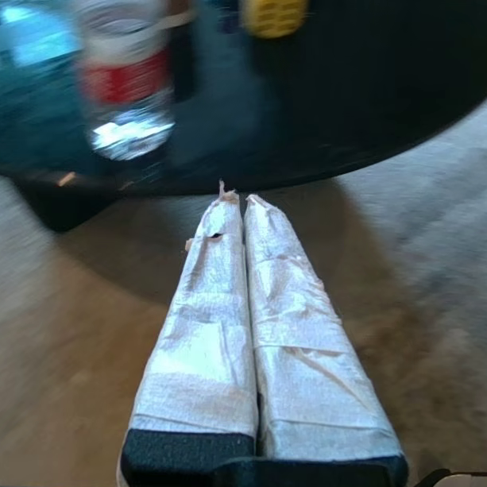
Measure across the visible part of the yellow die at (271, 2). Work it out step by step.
Real size ≈ 6.6 cm
Edges: (240, 2), (307, 2)
Apparent size = 307 - 240 = 67 px
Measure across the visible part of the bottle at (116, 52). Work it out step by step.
Real size ≈ 6.2 cm
Edges: (79, 55), (166, 50)
Apparent size = sqrt((166 - 79)^2 + (55 - 50)^2) = 87 px
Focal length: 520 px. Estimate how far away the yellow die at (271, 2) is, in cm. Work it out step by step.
Distance from the camera = focal length * real size / apparent size = 520 * 6.6 / 67 = 51.2 cm
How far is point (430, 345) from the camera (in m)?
0.801
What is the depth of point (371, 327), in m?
0.819
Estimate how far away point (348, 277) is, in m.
0.870
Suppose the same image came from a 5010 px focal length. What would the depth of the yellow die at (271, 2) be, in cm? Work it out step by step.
Distance from the camera = focal length * real size / apparent size = 5010 * 6.6 / 67 = 493.5 cm
